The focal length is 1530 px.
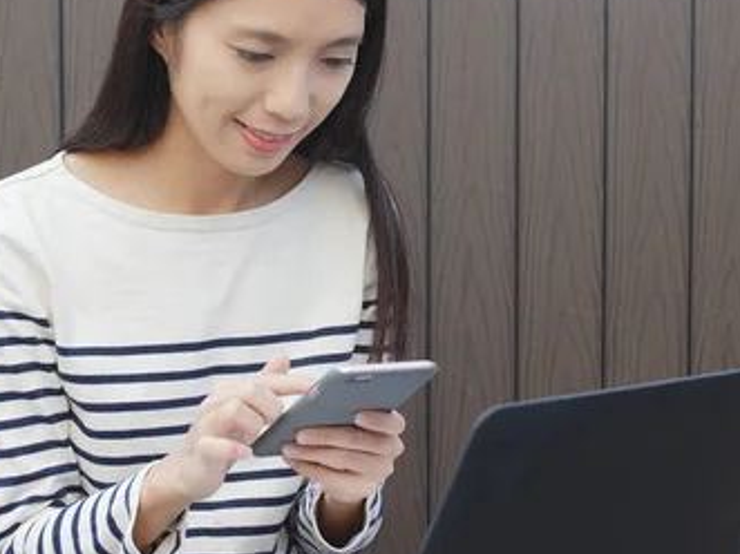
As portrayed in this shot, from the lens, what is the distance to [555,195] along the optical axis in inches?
86.6

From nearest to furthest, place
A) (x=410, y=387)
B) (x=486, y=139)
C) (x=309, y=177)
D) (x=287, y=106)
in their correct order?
1. (x=410, y=387)
2. (x=287, y=106)
3. (x=309, y=177)
4. (x=486, y=139)

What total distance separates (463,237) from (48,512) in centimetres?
94

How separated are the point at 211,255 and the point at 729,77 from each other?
1.06 m

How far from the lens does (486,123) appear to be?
7.08 feet

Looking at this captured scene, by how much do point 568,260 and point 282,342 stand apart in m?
0.81

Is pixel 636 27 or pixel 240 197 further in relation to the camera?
pixel 636 27

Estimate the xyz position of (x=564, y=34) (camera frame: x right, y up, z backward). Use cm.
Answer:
(28, 35, -218)

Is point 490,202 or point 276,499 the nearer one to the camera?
point 276,499

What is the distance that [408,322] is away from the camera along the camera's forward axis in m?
1.56

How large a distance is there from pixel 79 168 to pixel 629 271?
3.30 feet

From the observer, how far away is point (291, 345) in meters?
1.50

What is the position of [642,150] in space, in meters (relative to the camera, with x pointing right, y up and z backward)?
(0.40, 0.18, -2.23)

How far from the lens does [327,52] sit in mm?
1338

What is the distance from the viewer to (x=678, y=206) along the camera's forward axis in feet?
7.37

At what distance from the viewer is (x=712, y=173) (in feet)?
7.40

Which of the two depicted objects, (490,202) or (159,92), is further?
(490,202)

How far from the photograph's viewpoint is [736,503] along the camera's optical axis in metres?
0.98

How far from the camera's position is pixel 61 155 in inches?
58.8

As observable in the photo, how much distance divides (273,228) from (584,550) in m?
0.69

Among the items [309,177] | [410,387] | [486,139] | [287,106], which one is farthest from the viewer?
[486,139]

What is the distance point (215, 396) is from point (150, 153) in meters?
0.41

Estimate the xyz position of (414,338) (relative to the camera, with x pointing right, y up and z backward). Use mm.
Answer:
(62, -85, -2132)
